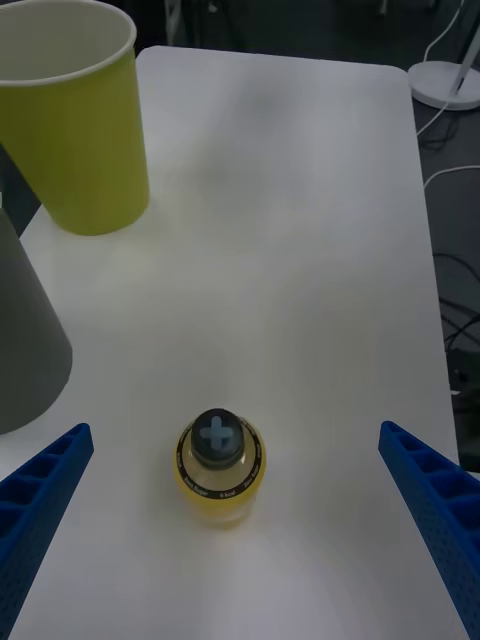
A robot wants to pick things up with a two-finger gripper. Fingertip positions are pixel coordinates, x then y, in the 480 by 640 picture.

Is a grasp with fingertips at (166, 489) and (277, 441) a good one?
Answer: Yes

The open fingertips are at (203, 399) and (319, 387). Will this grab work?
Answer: No

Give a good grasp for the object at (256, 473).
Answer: [[167, 452], [264, 430]]

